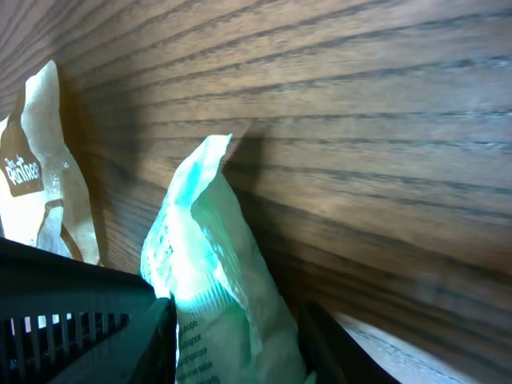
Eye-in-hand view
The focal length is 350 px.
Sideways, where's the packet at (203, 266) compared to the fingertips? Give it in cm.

1.1cm left.

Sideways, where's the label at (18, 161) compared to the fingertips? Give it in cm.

14.9cm left.

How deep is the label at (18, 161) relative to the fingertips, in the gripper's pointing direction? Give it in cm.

13.8cm.

